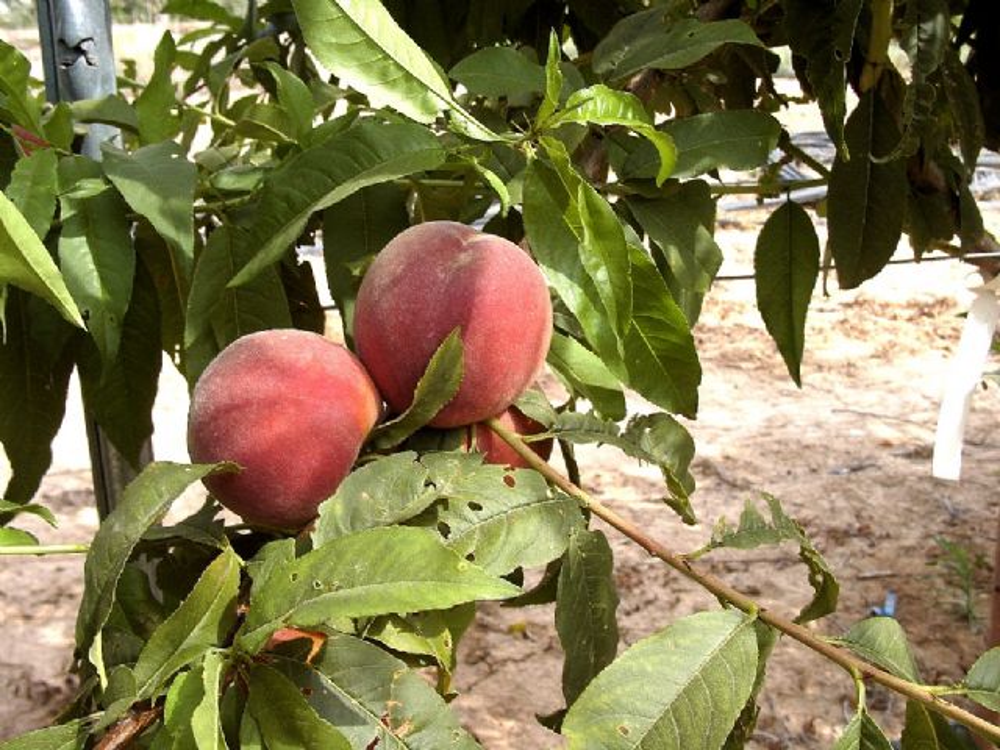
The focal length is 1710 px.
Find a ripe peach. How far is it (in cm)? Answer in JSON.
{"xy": [449, 302], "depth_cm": 64.5}
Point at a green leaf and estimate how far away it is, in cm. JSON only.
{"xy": [366, 583], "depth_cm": 53.1}
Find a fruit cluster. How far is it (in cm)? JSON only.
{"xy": [344, 391], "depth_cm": 63.8}
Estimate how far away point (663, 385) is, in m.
0.664
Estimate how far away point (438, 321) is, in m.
0.642
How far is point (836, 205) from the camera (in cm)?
85.0
